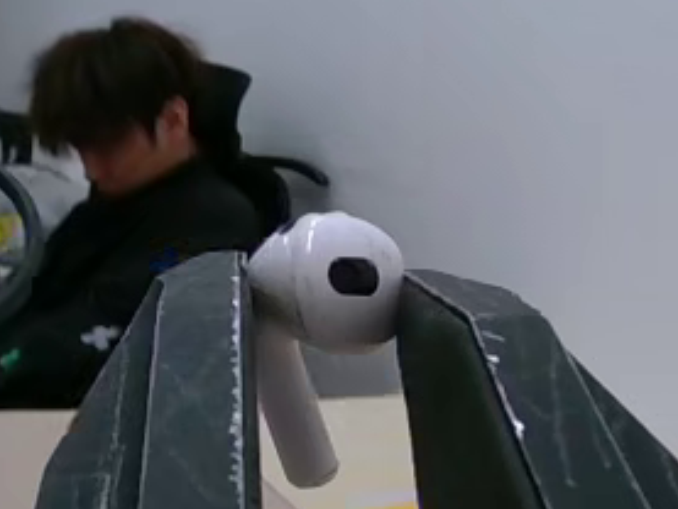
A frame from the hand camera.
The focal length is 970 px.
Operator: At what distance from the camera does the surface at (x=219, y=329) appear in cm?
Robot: About 7.7 cm
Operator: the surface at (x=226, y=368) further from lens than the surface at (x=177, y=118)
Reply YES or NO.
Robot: NO
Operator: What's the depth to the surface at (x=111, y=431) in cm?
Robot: About 6.6 cm
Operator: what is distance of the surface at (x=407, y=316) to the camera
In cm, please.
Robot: About 9.4 cm
